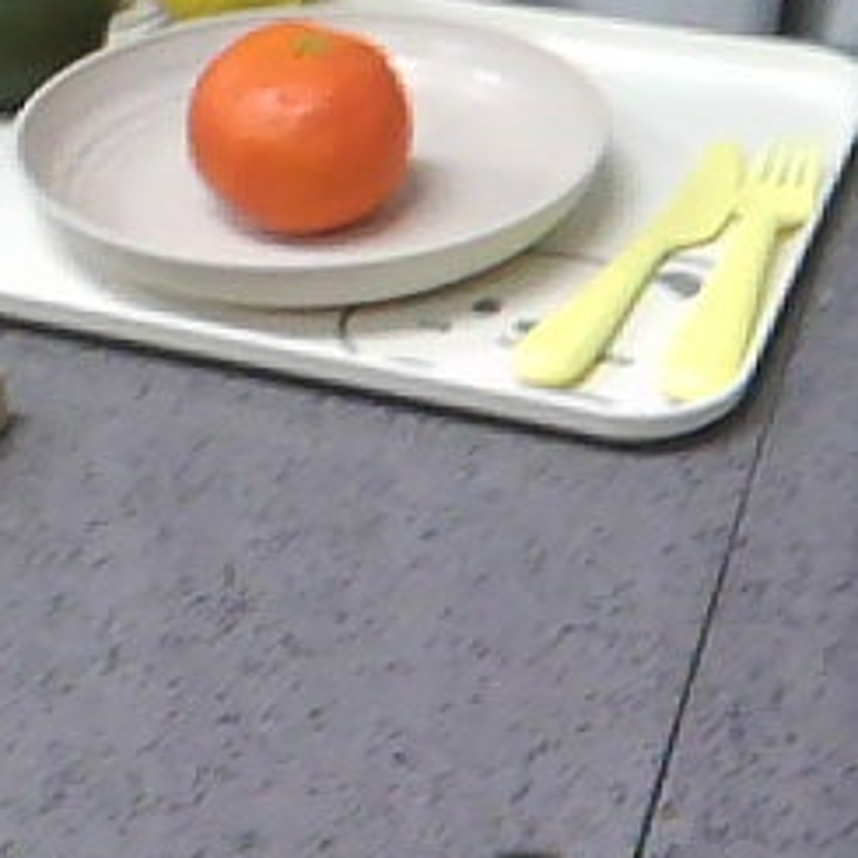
| the orange at x=299, y=124 observed depth | 53 centimetres |
| the orange at x=299, y=124 width | 7 centimetres |
| viewer distance to the off-white plate | 63 centimetres |
